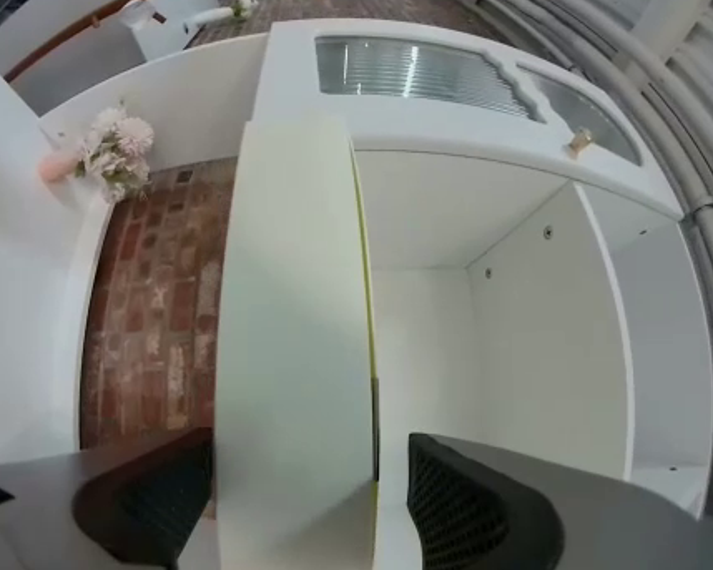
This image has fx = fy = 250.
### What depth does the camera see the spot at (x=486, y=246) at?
36.6 cm

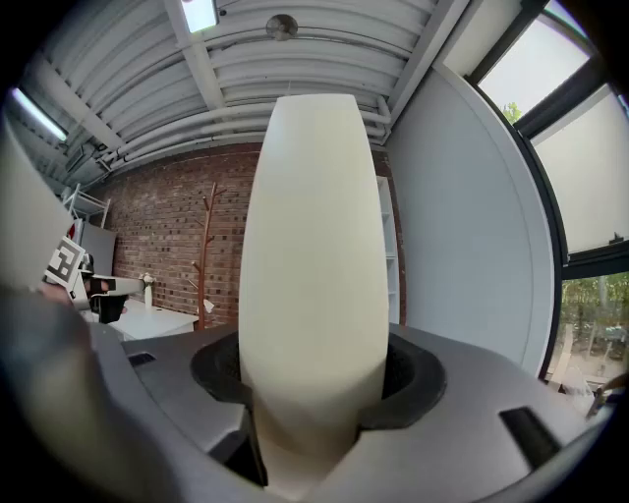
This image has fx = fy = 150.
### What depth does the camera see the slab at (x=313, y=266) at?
7.3 cm

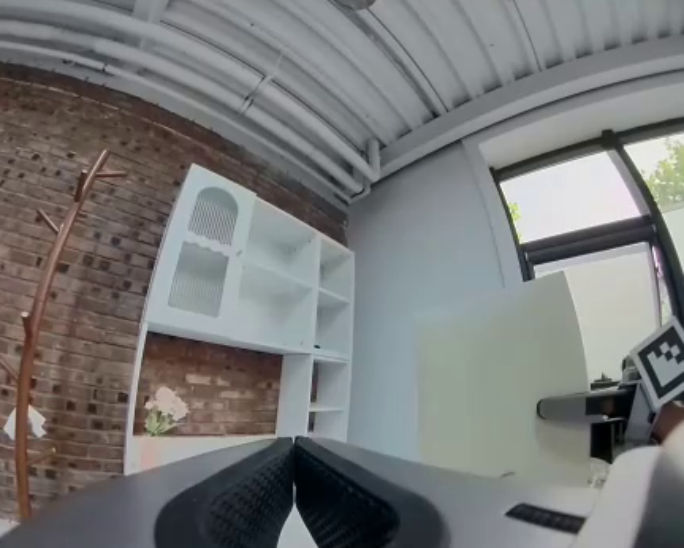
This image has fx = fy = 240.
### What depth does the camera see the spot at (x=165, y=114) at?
107.4 cm

